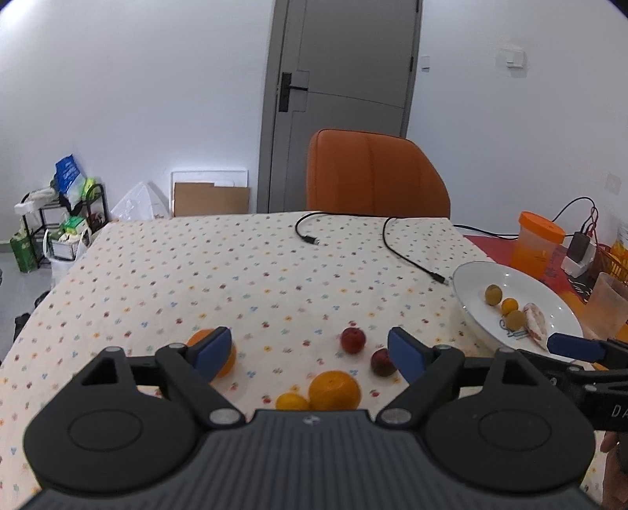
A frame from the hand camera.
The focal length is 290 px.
So is the white plate near (x=467, y=283) further from the camera than 460 mm, would you say?

No

Please report the distance between the lens and the dotted cloth near (x=243, y=275).

354 mm

Quick one: depth of the small yellow fruit near (x=291, y=401)?

191 mm

Could you work out the distance between the dotted cloth near (x=243, y=275) and the small yellow fruit near (x=291, y=401)?

196 mm

From where this photo was taken, how far away is the spot at pixel (x=320, y=441)?

52 mm

